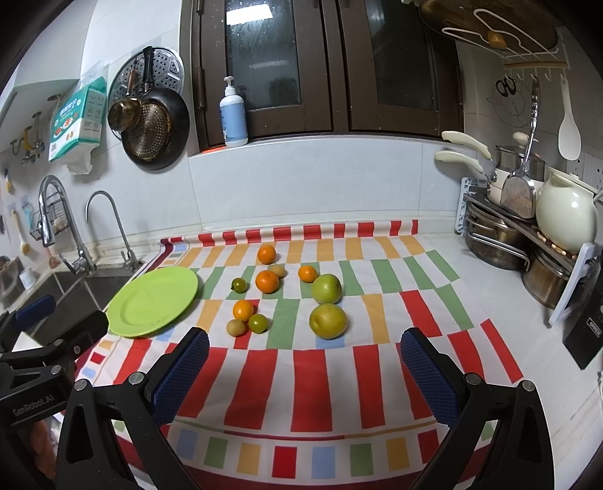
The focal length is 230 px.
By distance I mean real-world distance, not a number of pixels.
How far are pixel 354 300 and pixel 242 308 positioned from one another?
18.0 centimetres

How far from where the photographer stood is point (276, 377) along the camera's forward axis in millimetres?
260

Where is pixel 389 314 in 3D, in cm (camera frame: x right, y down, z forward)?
(13.2, 8.5, 33.8)

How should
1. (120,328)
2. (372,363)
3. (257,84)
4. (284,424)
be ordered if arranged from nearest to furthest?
(284,424) < (372,363) < (120,328) < (257,84)

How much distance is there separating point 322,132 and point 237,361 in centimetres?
54.5

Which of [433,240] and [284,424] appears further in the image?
[433,240]

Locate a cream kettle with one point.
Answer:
(565, 217)

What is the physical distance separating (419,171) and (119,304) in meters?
0.767

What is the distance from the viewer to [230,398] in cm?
23.1

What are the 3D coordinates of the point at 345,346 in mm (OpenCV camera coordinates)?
(55, 117, 295)

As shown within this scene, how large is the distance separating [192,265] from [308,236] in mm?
295

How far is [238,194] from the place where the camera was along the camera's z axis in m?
0.552

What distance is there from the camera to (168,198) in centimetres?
55.3

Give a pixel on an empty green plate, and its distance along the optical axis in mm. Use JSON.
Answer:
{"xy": [153, 300], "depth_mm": 396}

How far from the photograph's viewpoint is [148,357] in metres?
0.278

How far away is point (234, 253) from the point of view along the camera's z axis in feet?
1.802

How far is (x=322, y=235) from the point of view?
0.577 metres

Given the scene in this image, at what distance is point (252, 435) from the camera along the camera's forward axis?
19.1cm

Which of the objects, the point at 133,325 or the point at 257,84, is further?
the point at 257,84
